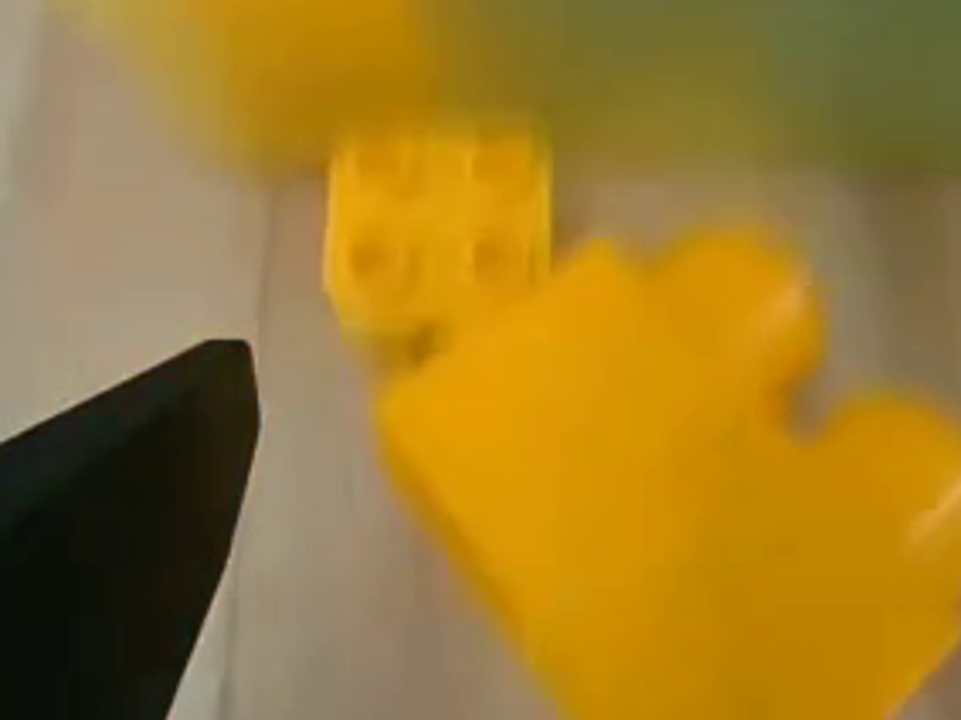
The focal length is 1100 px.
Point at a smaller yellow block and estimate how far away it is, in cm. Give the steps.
Pixel: (439, 225)
Endpoints: (324, 244), (551, 244)
Span in pixels = 551 - 324 = 227 px
True span ~ 3.2 cm
Depth = focal length * true span / span in pixels = 1100 * 3.2 / 227 = 15.5 cm
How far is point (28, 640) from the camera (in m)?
0.070
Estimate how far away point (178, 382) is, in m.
0.094
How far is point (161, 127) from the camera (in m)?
0.187
